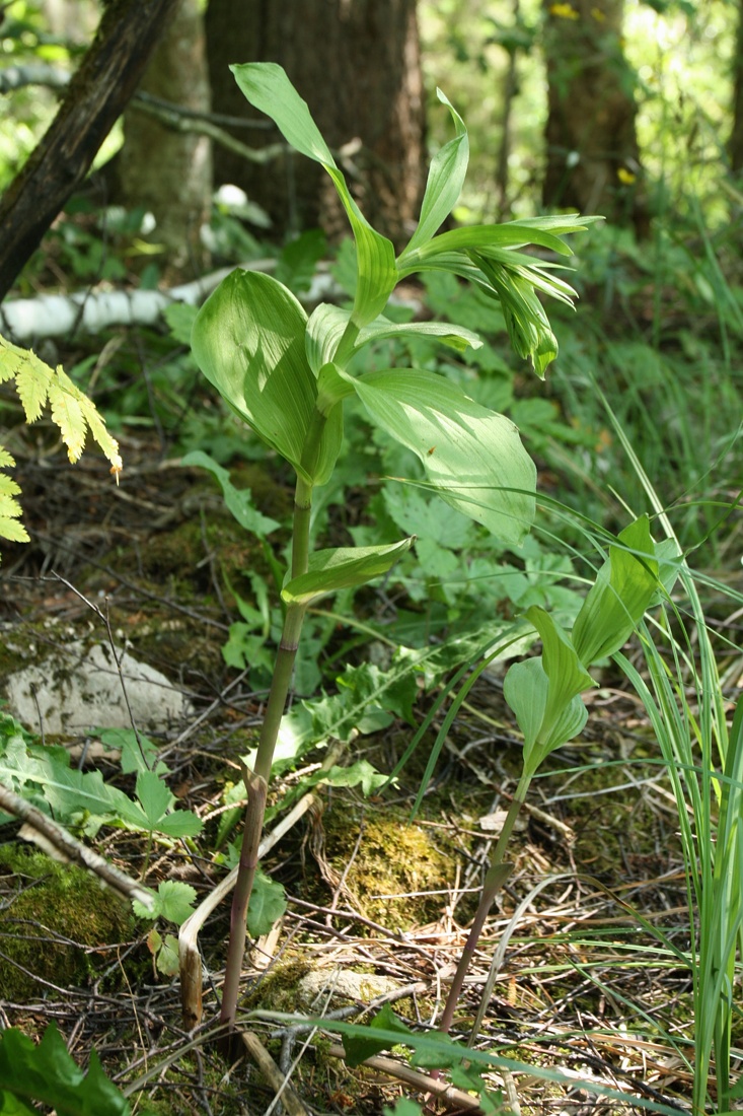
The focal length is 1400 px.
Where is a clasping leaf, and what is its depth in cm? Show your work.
Pixel: (343, 570)
Endpoints: (281, 594), (414, 542)
Size in the image = sqrt((414 - 281)^2 + (594 - 542)^2) = 143 px
Real size ≈ 5.9 cm
Depth = focal length * real size / size in the image = 1400 * 5.9 / 143 = 57.8 cm
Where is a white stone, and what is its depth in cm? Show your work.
Pixel: (343, 986)
Endpoints: (297, 990), (398, 984)
Size in the image = sqrt((398 - 297)^2 + (990 - 984)^2) = 101 px
Real size ≈ 4.9 cm
Depth = focal length * real size / size in the image = 1400 * 4.9 / 101 = 67.9 cm
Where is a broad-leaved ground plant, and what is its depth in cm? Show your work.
Pixel: (406, 404)
Endpoints: (232, 1020), (440, 96)
Size in the image = sqrt((440 - 232)^2 + (1020 - 96)^2) = 947 px
Real size ≈ 39.9 cm
Depth = focal length * real size / size in the image = 1400 * 39.9 / 947 = 59.0 cm
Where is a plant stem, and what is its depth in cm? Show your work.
Pixel: (269, 722)
Endpoints: (224, 1022), (318, 414)
Size in the image = sqrt((318 - 224)^2 + (1022 - 414)^2) = 615 px
Real size ≈ 26.7 cm
Depth = focal length * real size / size in the image = 1400 * 26.7 / 615 = 60.8 cm
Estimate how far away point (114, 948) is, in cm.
67.0
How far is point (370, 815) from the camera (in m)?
0.791
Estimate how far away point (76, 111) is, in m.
0.913
